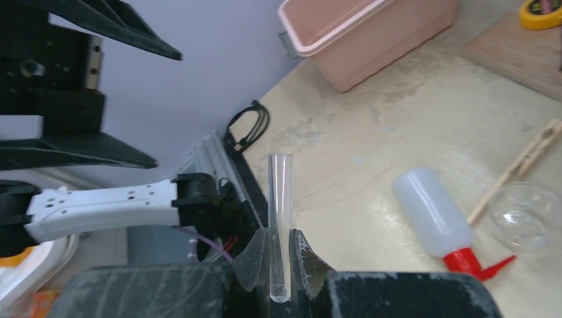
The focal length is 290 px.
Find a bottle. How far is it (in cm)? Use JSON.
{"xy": [443, 231], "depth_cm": 33.0}
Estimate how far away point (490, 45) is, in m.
0.45
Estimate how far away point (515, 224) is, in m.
0.34
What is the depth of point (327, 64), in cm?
50.7
